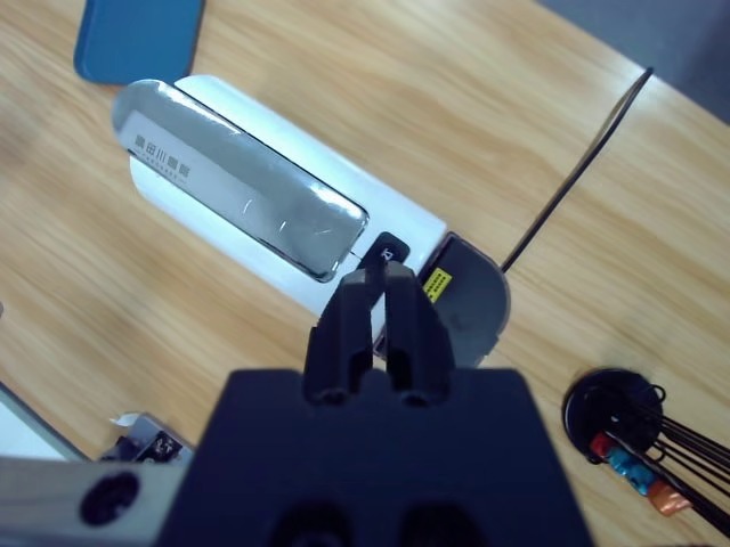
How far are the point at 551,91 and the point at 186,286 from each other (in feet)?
1.65

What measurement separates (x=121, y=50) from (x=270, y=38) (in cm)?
20.4

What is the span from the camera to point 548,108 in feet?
1.29

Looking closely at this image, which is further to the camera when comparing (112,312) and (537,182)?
(112,312)

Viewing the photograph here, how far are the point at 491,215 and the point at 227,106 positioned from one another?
0.30m

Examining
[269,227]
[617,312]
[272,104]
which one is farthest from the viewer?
[272,104]

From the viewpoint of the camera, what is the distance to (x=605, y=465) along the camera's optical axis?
1.297 ft

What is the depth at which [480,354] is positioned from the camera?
0.786 ft

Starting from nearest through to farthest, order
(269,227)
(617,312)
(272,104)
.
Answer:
(269,227) < (617,312) < (272,104)

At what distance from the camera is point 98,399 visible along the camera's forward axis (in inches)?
17.58

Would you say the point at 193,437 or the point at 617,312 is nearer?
the point at 617,312

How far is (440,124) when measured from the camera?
1.331ft

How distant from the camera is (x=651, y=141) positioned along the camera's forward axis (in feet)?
1.26

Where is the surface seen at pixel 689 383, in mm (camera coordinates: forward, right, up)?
(385, 366, -110)

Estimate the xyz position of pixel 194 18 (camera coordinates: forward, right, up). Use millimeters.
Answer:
(426, -231, 348)

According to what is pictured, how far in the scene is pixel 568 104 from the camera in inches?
15.42

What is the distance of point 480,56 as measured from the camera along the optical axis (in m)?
0.40

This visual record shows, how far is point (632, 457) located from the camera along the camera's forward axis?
315 millimetres

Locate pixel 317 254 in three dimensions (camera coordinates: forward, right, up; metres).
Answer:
(0.195, -0.033, 0.020)

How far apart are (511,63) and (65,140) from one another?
584mm

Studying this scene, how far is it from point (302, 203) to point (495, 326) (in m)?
0.15

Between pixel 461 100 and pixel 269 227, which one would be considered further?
pixel 461 100

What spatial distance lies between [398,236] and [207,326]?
1.109 ft
